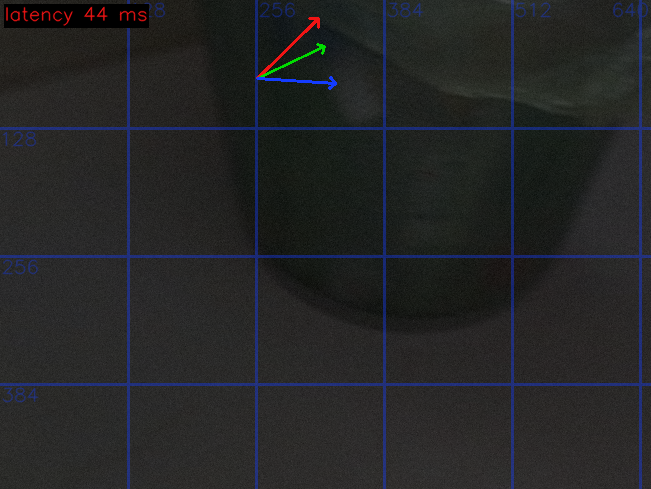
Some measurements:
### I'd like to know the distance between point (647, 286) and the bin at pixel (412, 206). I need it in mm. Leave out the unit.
206

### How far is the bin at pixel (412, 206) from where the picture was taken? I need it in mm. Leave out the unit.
399

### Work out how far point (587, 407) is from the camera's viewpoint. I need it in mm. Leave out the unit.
462

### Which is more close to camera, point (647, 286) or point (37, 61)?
point (647, 286)

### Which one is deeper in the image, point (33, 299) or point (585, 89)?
point (33, 299)

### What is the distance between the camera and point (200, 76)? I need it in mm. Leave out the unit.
635

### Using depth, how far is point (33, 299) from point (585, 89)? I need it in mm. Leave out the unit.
339

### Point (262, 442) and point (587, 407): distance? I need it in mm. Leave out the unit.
181

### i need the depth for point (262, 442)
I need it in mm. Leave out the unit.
450

